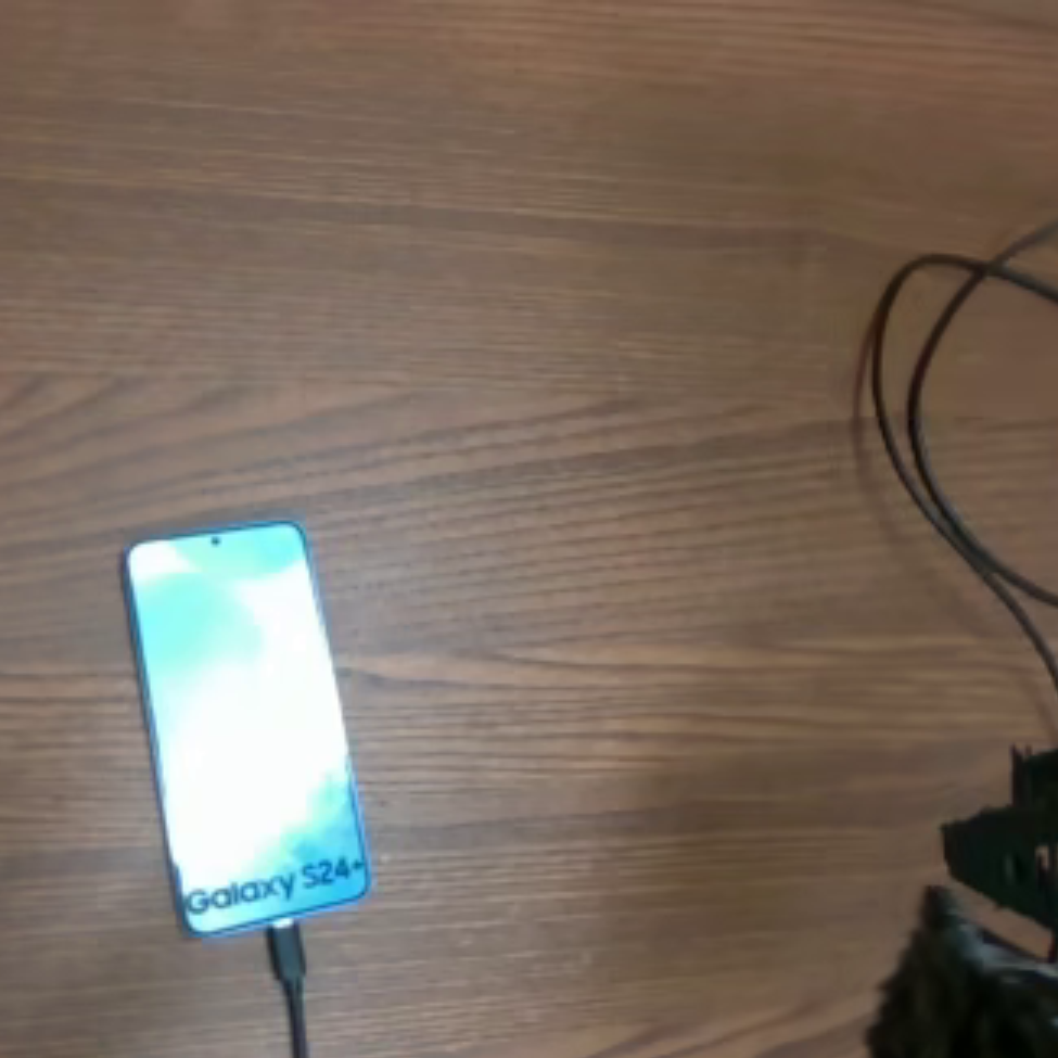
### How wide do my fingers need to spread to hold the phone, in centimetres? Leave out the unit.
7.6

### Measure longest side of the phone. Report lengths in centimetres. Leave out the unit.
15.6

### Need depth of the phone from the camera. Report lengths in centimetres. Leave out the unit.
43.0

